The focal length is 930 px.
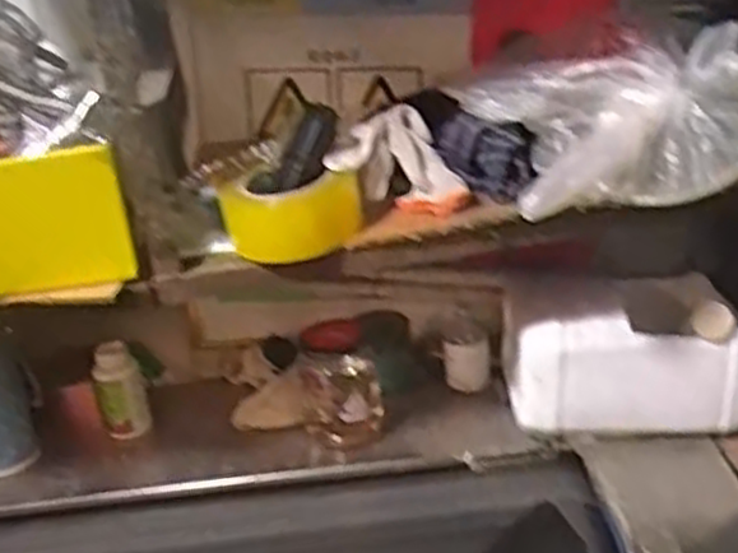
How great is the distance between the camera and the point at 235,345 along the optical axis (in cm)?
113.9

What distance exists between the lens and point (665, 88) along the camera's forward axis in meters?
0.783

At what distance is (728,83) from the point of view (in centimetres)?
82.0

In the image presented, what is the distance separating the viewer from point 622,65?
80.1 cm

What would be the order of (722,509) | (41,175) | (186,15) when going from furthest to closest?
(186,15)
(722,509)
(41,175)

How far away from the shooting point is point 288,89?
3.321 ft

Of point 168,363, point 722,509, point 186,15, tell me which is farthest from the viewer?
point 168,363

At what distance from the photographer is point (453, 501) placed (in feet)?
2.978

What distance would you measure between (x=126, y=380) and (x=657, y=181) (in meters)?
0.596

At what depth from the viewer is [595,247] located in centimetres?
111.2

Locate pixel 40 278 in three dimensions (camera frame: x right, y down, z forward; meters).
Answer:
(-0.292, 0.002, 0.830)

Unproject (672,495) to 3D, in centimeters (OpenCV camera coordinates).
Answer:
(29.1, 21.0, 87.5)

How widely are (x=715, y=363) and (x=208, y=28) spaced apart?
616mm

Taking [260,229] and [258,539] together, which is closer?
[260,229]

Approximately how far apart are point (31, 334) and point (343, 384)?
435 millimetres

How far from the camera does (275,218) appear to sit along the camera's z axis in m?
0.794

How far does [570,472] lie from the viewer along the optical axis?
92.5cm

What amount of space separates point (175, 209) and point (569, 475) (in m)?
0.472

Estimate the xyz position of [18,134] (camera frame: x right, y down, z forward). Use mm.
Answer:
(-311, -126, 838)

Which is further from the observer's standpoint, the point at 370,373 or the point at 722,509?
the point at 370,373

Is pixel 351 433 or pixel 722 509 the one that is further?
pixel 351 433

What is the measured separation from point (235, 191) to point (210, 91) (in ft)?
0.873

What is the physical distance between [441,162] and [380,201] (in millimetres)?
67
